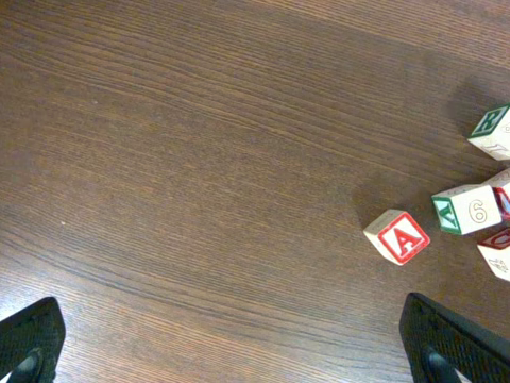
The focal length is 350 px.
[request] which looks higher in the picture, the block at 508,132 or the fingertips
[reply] the block at 508,132
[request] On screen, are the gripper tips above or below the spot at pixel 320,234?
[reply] below
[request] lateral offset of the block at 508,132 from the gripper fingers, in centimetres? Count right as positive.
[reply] 20
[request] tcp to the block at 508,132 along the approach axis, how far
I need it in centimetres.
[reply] 17
